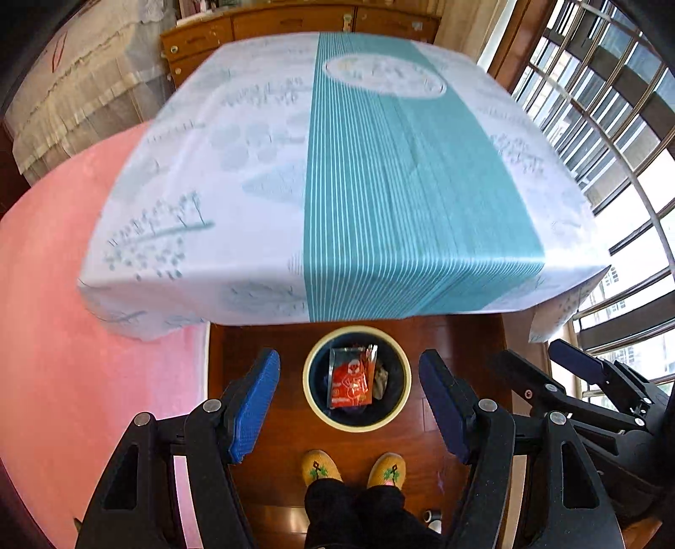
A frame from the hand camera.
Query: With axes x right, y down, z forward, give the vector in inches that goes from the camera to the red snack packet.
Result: (0.3, 8.7, 23.2)
